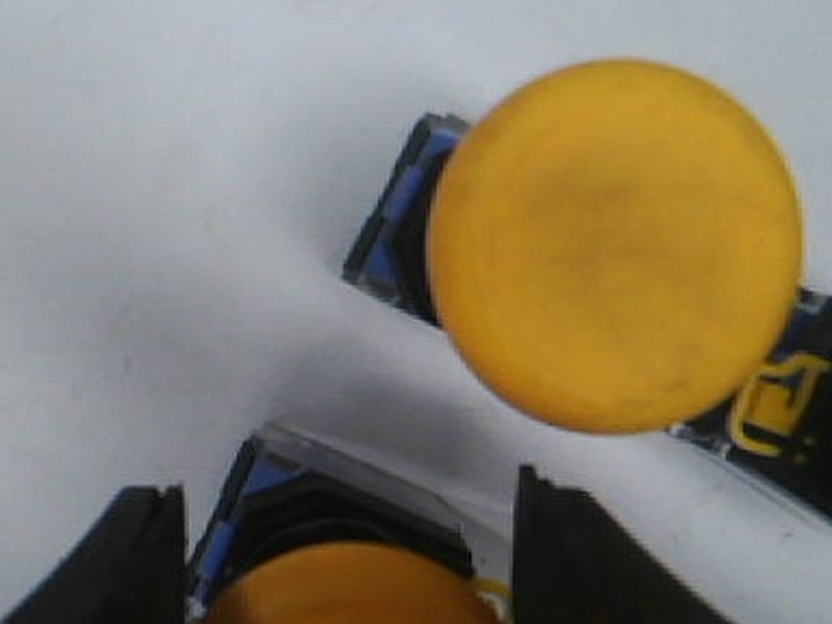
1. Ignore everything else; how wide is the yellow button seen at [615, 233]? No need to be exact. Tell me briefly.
Best guess: 0.04 m.
